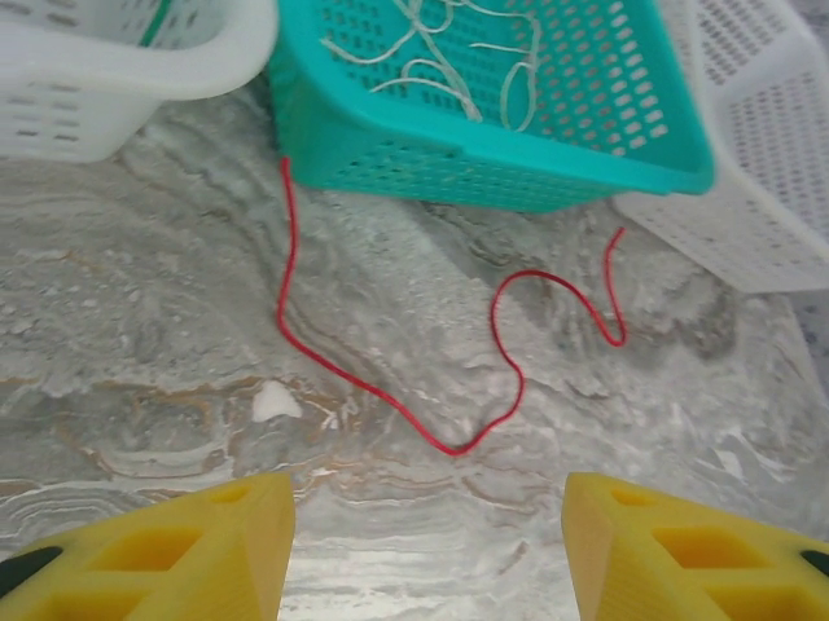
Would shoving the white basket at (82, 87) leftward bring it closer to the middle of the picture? No
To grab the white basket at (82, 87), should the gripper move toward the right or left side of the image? Left
